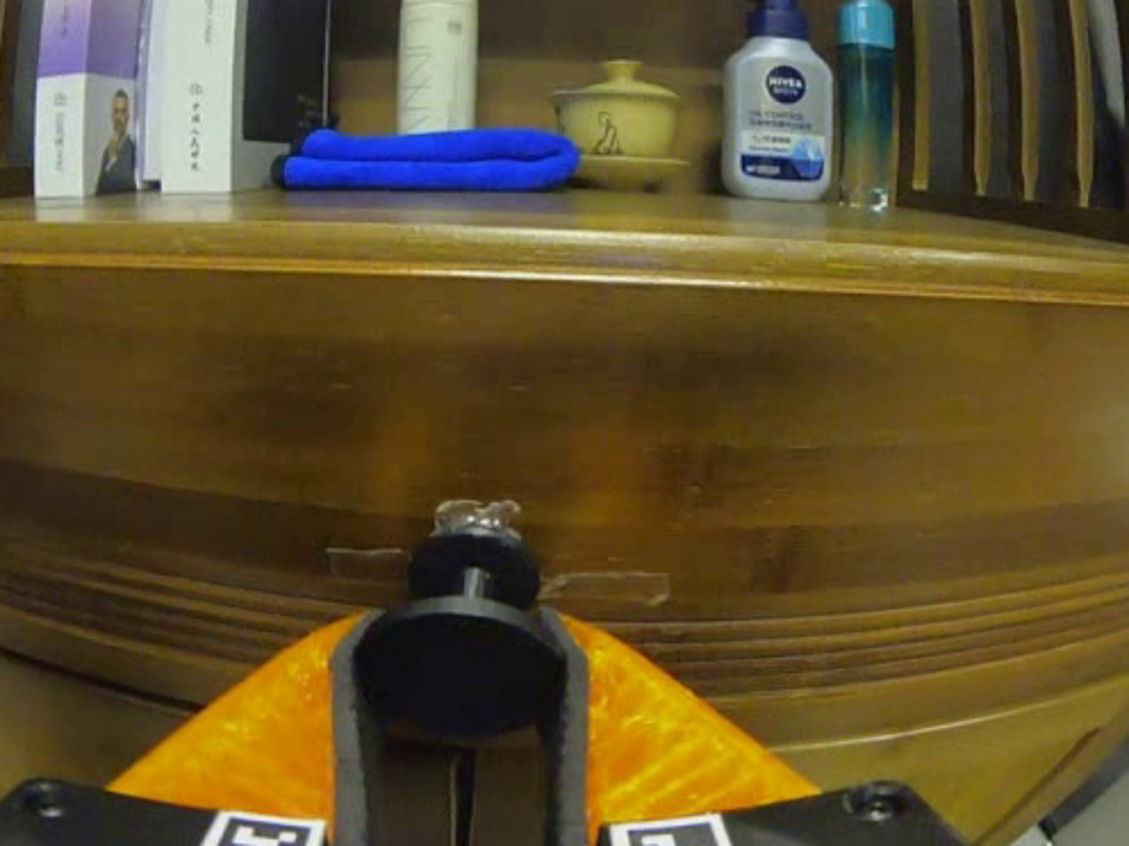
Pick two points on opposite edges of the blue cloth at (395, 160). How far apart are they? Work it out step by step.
Actual size: about 13.4 cm
Edges: (283, 160), (579, 160)
Size in pixels = 579 - 283 = 296 px
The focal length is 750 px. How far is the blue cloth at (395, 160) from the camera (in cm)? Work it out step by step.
Distance from the camera = focal length * actual size / size in pixels = 750 * 13.4 / 296 = 34.0 cm
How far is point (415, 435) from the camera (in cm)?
14.6
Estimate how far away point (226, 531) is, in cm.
15.5
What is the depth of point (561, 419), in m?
0.14
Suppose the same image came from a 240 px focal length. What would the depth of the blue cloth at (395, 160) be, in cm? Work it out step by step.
Distance from the camera = focal length * actual size / size in pixels = 240 * 13.4 / 296 = 10.9 cm
